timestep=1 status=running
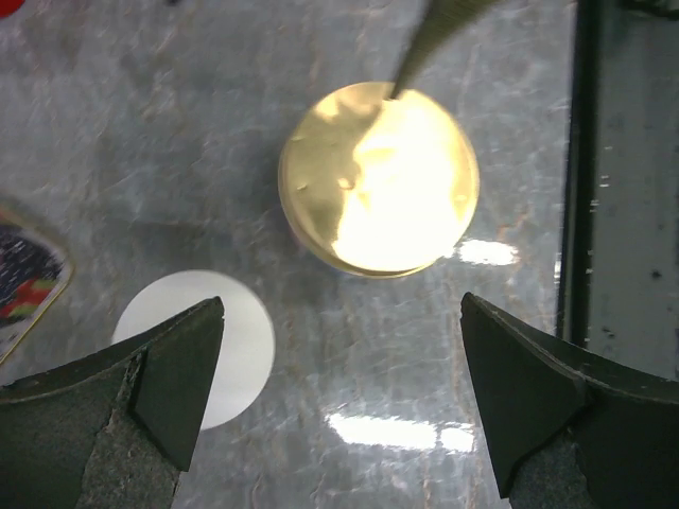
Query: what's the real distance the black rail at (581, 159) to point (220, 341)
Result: They're about 251 millimeters apart.
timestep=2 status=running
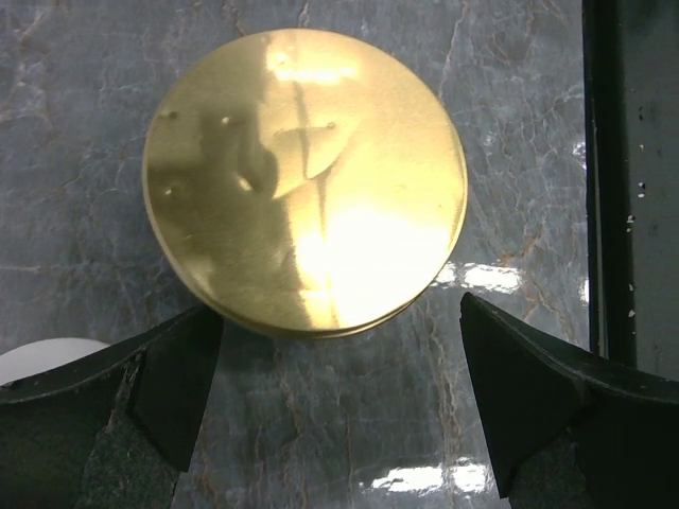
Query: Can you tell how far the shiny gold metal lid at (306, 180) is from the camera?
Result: 101 millimeters from the camera.
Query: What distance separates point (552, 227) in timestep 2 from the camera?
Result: I'd estimate 187 millimeters.
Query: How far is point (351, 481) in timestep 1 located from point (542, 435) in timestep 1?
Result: Around 158 millimeters, point to point.
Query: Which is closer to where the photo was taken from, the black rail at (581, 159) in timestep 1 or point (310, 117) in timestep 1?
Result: That's point (310, 117) in timestep 1.
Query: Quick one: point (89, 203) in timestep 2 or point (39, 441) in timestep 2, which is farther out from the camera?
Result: Probably point (89, 203) in timestep 2.
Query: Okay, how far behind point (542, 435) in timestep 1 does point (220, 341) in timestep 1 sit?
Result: Roughly 59 millimeters farther from the camera.
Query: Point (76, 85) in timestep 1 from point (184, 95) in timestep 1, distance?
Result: My estimate is 56 millimeters.
